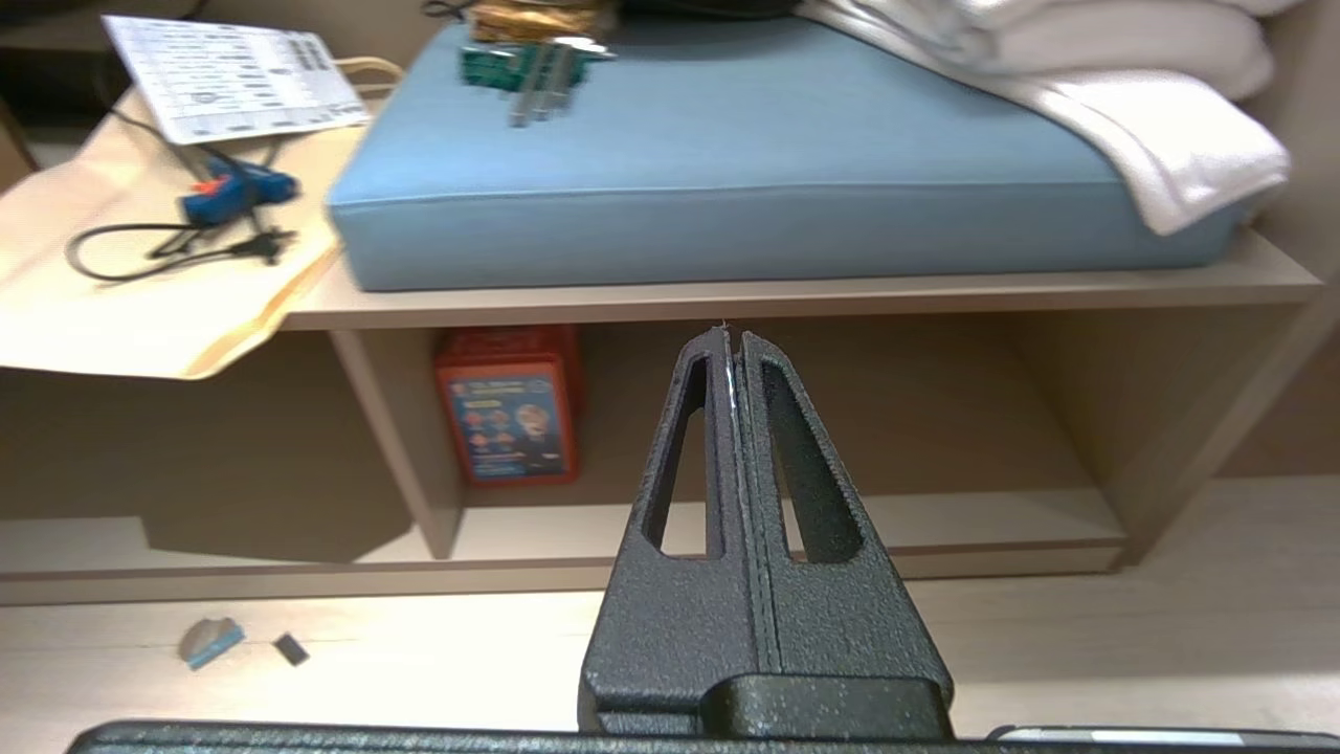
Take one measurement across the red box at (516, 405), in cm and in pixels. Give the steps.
Physical size ≈ 14.1 cm
Endpoints: (444, 408), (570, 404)
Size in the image = sqrt((570 - 444)^2 + (408 - 404)^2) = 126 px
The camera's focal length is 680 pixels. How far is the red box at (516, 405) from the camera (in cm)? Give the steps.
Depth = focal length * physical size / size in the image = 680 * 14.1 / 126 = 76.1 cm
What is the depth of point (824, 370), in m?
0.993
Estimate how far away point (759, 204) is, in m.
0.514
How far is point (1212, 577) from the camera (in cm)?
82.8
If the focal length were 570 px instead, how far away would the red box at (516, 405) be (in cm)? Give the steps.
Depth = focal length * physical size / size in the image = 570 * 14.1 / 126 = 63.8 cm
